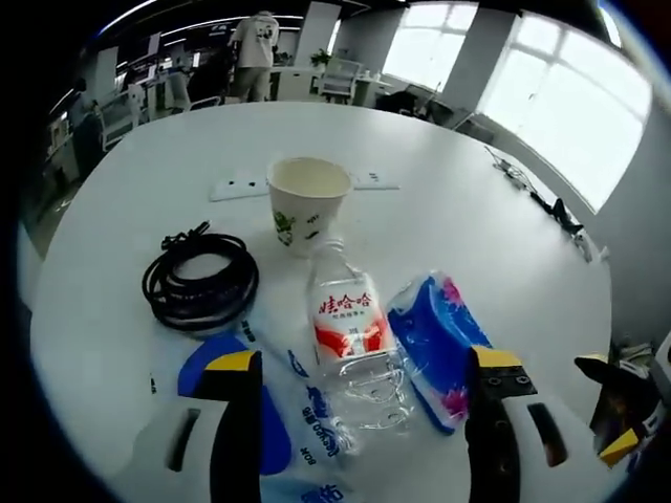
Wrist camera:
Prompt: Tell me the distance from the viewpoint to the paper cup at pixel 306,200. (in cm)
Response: The camera is 16.1 cm from the paper cup at pixel 306,200.

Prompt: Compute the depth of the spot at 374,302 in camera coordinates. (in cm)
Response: 14.7 cm.

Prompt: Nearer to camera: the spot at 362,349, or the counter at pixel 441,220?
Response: The spot at 362,349 sits closer.

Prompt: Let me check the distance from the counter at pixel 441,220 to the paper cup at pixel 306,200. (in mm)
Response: Approximately 242 mm.

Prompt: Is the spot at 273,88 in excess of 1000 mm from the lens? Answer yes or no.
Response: Yes

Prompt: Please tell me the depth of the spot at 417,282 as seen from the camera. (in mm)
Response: That's 190 mm.

